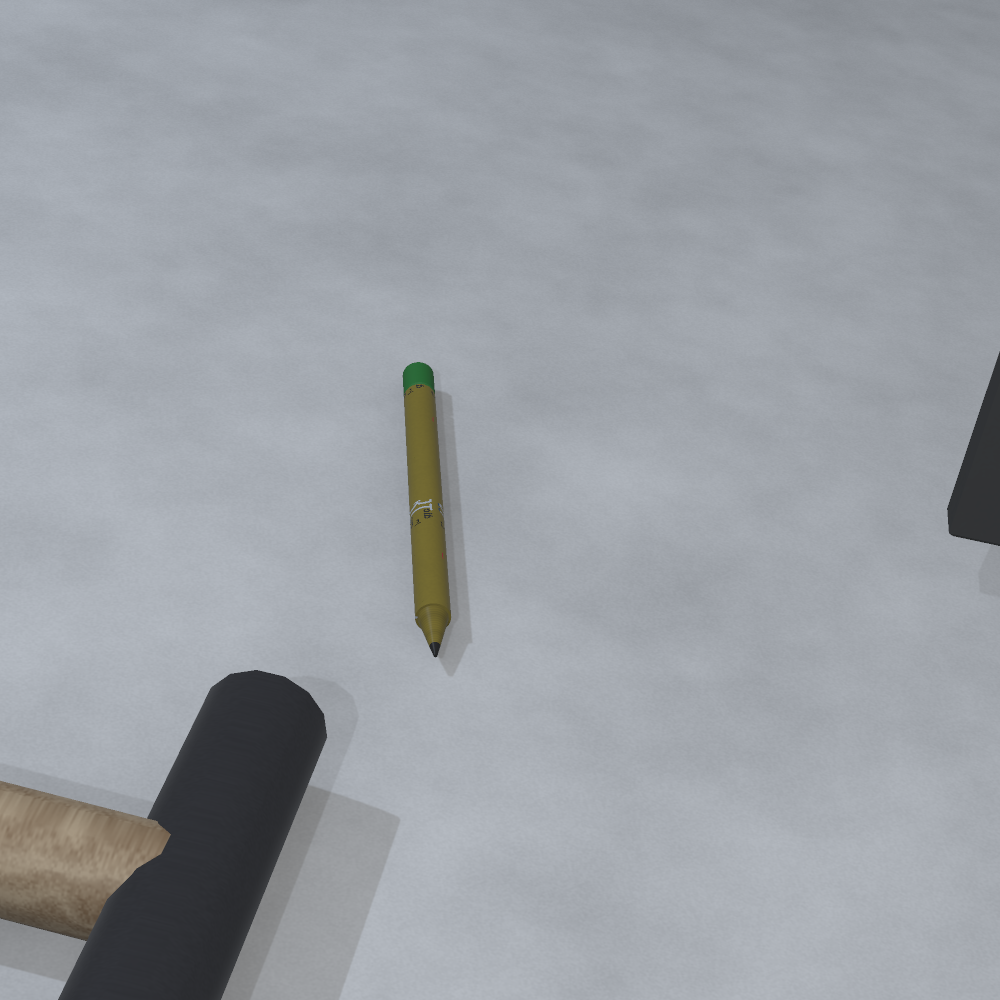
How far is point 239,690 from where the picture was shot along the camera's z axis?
46.1 centimetres

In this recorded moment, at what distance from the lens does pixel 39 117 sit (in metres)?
0.72

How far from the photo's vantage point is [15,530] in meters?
0.54

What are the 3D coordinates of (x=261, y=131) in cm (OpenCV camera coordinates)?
(-7.8, -12.0, 73.9)

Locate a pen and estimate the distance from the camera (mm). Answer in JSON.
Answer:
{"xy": [426, 505], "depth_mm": 559}

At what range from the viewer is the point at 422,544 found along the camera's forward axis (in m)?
0.55

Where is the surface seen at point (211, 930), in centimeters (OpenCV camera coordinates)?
(-5.2, 7.8, 40.8)

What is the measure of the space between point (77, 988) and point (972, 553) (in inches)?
11.64

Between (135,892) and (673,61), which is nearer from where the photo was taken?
(135,892)

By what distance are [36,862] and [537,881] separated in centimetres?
10.6

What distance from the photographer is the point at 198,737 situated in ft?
1.48

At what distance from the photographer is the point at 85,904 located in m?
0.42

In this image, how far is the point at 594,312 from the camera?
0.68 metres

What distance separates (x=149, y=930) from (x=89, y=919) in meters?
0.02

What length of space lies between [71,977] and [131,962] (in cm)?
1.2

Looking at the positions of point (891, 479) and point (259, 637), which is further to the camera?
point (891, 479)

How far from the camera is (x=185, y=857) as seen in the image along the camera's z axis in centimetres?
41.8

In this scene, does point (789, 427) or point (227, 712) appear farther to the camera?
point (789, 427)
